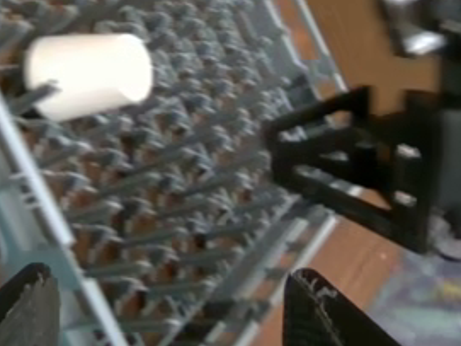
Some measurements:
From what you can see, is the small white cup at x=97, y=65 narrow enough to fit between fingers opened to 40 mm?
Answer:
No.
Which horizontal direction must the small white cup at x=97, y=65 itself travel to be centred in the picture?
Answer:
right
